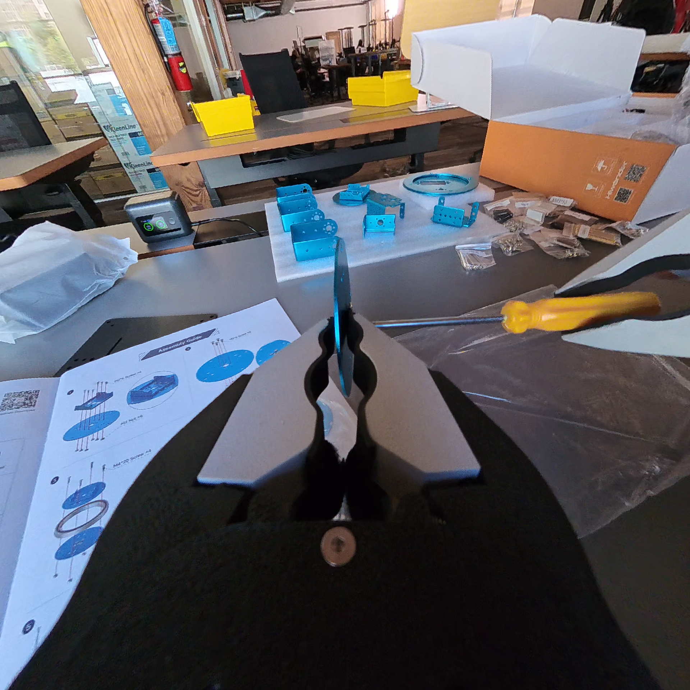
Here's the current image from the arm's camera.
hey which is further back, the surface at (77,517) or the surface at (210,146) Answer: The surface at (210,146)
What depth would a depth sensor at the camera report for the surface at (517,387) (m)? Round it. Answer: 0.22 metres
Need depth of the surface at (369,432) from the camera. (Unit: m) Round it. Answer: 0.08 metres
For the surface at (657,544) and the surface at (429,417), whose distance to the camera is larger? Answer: The surface at (657,544)
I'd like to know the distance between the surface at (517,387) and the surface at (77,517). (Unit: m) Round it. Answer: 0.30 metres
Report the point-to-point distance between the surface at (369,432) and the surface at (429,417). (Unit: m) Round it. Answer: 0.02 metres
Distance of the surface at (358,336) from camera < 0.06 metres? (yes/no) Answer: No
